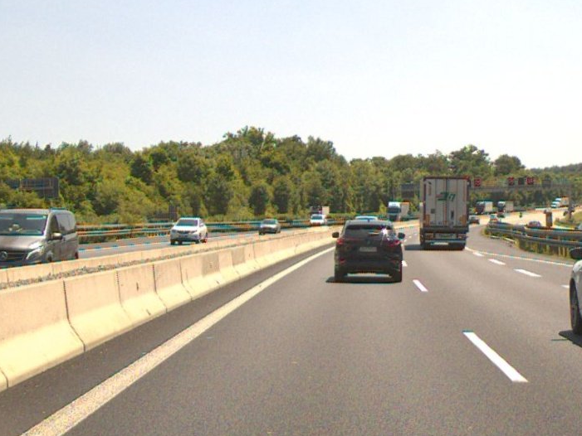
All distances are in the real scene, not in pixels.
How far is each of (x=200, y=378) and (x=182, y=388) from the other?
93 cm

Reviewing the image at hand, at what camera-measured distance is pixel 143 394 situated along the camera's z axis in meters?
12.0

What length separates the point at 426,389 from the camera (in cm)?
1266

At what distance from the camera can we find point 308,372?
14142mm

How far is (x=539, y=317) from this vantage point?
22104mm

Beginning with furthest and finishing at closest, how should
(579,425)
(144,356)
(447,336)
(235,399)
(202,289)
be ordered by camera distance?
(202,289) > (447,336) > (144,356) > (235,399) > (579,425)

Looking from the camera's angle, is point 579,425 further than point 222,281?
No

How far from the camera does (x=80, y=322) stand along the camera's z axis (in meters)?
16.3

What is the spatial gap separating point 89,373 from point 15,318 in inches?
38.8

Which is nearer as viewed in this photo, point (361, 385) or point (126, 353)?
point (361, 385)

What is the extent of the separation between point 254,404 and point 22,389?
2244 mm

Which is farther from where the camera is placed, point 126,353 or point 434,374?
point 126,353

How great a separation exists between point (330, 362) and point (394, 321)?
616cm

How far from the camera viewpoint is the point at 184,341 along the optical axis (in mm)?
17212

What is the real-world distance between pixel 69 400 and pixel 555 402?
4.19 metres

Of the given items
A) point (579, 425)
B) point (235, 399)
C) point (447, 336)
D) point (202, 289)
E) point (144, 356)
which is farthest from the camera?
point (202, 289)

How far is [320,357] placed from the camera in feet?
49.6

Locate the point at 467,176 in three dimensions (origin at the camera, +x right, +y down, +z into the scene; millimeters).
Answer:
(9853, -2171, 74360)

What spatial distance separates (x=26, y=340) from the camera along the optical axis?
1359 centimetres

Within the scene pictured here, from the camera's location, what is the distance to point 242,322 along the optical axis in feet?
67.6

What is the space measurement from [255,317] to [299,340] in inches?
172

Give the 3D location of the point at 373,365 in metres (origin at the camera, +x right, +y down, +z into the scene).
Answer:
(0.90, 1.55, 14.71)

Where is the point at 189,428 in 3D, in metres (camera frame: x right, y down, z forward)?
(-0.75, 1.49, 9.98)
